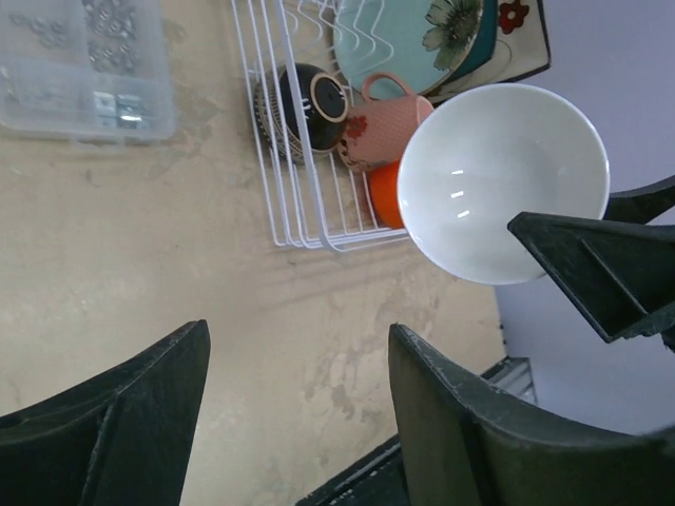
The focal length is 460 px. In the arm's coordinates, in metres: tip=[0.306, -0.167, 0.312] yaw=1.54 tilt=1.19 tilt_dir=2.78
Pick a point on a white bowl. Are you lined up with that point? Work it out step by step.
White bowl: pixel (505, 153)
Spot straight below the gripper: (80, 347)
Gap right in the image ≈ 0.160 m
Gap up in the image ≈ 0.116 m
Image right, in the arm's axes = (cos(yaw), sin(yaw)) = (cos(1.54), sin(1.54)) = (0.031, 1.000)
Image up, in the arm's axes = (-sin(yaw), cos(yaw)) = (-1.000, 0.031)
Move = gap right * image right + gap up * image up = 0.160 * (0.031, 1.000) + 0.116 * (-1.000, 0.031) = (-0.111, 0.164) m
Goal = tip + move = (0.306, -0.167) + (-0.111, 0.164) = (0.195, -0.003) m
Length of the move = sqrt((-0.111)^2 + 0.164^2) = 0.198 m
Lined up (within 0.02 m)? 0.198 >= 0.02, so no
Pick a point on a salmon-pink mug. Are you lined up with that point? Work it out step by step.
Salmon-pink mug: pixel (384, 120)
Spot straight below the gripper: (80, 347)
Gap right in the image ≈ 0.263 m
Gap up in the image ≈ 0.260 m
Image right, in the arm's axes = (cos(yaw), sin(yaw)) = (cos(1.54), sin(1.54)) = (0.031, 1.000)
Image up, in the arm's axes = (-sin(yaw), cos(yaw)) = (-1.000, 0.031)
Move = gap right * image right + gap up * image up = 0.263 * (0.031, 1.000) + 0.260 * (-1.000, 0.031) = (-0.252, 0.271) m
Goal = tip + move = (0.306, -0.167) + (-0.252, 0.271) = (0.054, 0.104) m
Length of the move = sqrt((-0.252)^2 + 0.271^2) = 0.370 m
Lined up (within 0.02 m)? 0.370 >= 0.02, so no
